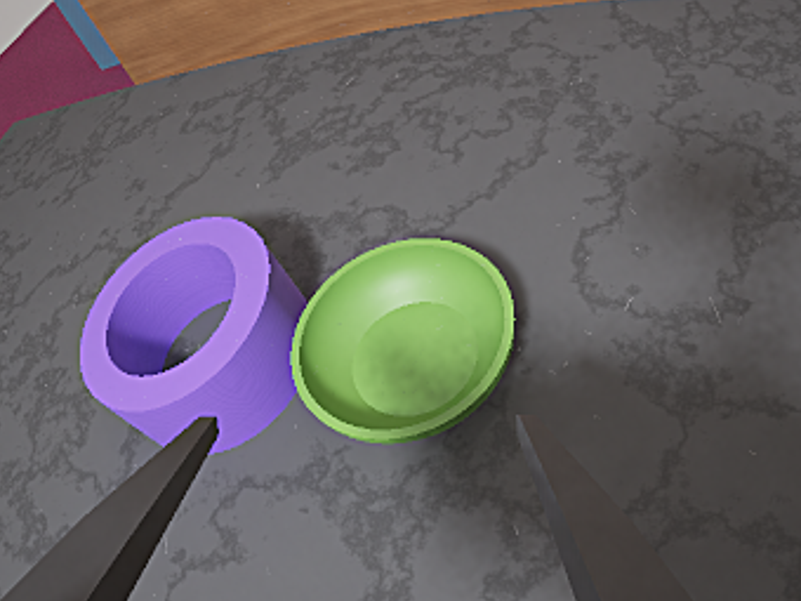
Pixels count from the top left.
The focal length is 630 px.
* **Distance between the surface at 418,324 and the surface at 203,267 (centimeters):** 11.9 cm
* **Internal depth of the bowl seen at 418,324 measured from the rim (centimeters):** 2.2 cm
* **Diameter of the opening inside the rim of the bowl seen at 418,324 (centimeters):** 9.0 cm
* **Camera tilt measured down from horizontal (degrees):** 50 degrees
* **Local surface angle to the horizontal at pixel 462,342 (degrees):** 1 degree
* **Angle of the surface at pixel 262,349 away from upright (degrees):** 0 degrees
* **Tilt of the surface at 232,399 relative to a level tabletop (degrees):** 90 degrees
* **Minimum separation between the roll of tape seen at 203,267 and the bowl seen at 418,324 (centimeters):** 0.4 cm
